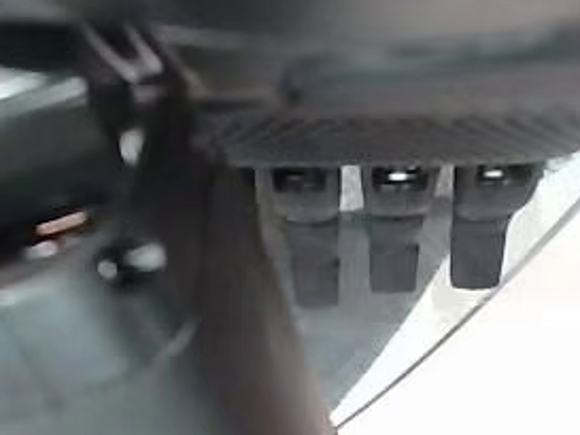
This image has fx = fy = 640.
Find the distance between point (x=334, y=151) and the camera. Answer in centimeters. About 8.4 cm.
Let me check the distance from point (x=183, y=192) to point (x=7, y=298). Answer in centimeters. About 1.9 cm.
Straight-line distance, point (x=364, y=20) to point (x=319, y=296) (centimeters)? About 10.4 cm.
